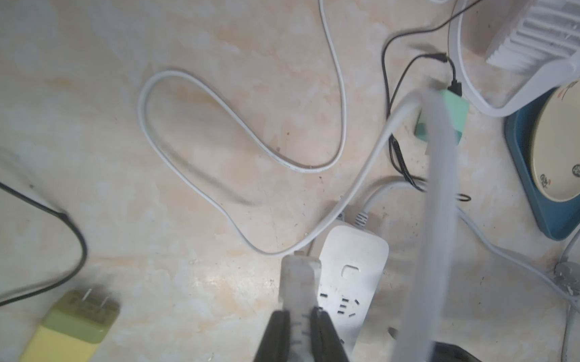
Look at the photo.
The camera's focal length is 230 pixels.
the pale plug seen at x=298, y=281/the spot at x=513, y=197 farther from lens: the spot at x=513, y=197
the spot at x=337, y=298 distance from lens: 22.1 centimeters
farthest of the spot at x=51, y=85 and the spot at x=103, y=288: the spot at x=103, y=288
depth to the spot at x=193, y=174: 19.3 centimeters
